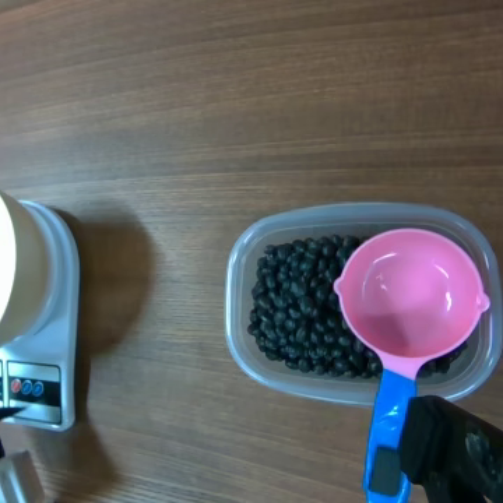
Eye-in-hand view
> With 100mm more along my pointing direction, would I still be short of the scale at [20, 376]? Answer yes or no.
Yes.
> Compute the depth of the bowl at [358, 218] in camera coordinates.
Around 288mm.
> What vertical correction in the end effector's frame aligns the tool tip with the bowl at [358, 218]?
In the gripper's frame, the vertical correction needed to align with the bowl at [358, 218] is 30mm down.
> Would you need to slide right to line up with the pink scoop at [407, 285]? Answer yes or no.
Yes.
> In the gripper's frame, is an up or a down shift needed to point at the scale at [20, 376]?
To aim directly at the scale at [20, 376], the end effector must shift, in its own frame, down.
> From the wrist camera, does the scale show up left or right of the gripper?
Left, as far as I can tell.
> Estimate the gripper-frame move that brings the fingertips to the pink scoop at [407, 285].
Move the gripper 128mm right, 63mm down and 172mm forward.
